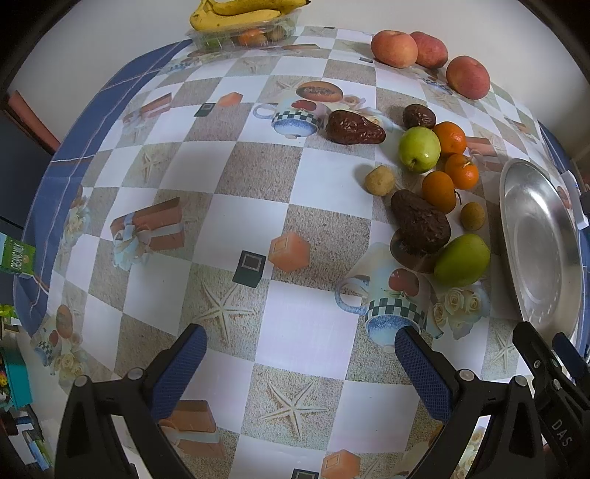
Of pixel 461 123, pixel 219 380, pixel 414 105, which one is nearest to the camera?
pixel 219 380

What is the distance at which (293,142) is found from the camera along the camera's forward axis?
194 mm

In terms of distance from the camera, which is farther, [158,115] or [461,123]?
[158,115]

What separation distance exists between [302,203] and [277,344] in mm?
109

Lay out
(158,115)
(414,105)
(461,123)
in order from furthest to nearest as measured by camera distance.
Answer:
(158,115)
(461,123)
(414,105)

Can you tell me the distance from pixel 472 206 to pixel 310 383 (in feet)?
0.66

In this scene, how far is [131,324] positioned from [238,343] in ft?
0.35

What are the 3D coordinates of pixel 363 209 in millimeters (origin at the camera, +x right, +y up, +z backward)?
(52, 41, -175)

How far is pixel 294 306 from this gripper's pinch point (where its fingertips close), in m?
0.03

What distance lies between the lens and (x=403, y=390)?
14.1cm

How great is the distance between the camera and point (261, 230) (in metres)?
0.17

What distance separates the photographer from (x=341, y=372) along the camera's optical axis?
0.15 meters

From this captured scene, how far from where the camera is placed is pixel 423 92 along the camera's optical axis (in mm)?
207

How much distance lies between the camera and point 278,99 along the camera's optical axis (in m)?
0.21

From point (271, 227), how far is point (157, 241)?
105 millimetres

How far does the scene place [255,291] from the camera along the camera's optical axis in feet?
0.53

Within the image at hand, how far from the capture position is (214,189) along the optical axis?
183mm

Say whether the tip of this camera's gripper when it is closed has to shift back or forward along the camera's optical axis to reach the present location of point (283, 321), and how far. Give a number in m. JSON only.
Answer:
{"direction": "forward", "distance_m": 0.026}

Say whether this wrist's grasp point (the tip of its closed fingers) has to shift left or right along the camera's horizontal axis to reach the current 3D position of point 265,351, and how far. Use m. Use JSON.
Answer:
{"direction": "left", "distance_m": 0.024}

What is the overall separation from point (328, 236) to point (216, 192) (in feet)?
0.34

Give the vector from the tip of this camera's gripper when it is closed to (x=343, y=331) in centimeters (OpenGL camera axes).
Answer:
(3.2, -1.7, -2.3)

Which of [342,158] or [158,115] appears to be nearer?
[342,158]

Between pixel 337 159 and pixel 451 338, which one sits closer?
pixel 451 338

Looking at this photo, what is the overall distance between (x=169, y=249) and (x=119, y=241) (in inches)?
2.76

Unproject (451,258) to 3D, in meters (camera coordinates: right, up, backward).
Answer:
(0.111, 0.001, -0.137)

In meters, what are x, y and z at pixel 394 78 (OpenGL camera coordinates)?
(0.129, 0.246, -0.214)

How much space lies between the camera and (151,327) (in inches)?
6.19
